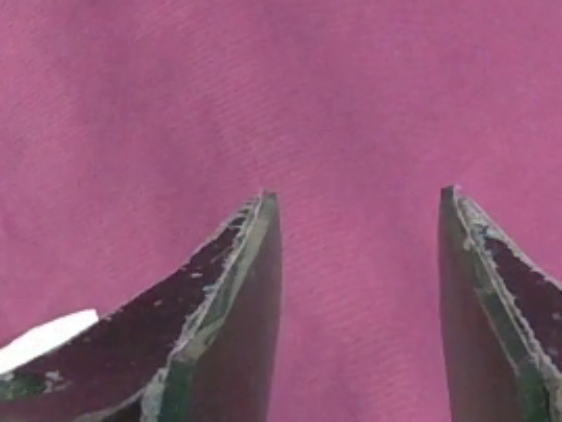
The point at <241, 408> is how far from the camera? ~4.2in
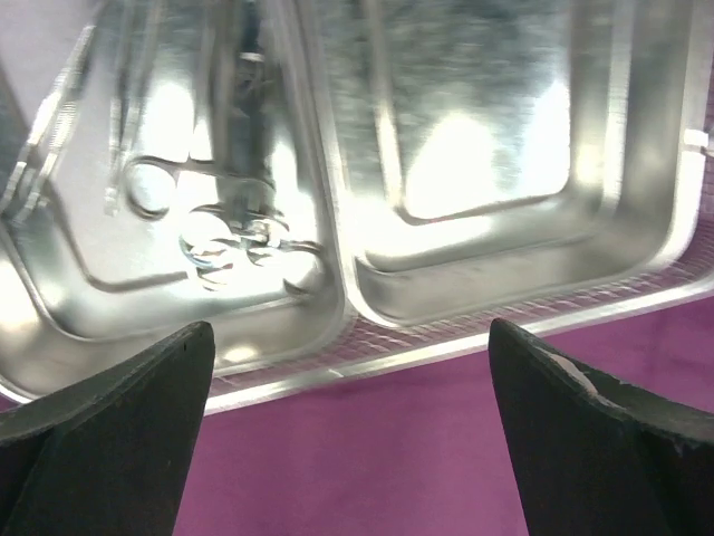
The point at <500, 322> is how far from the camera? ~5.5in
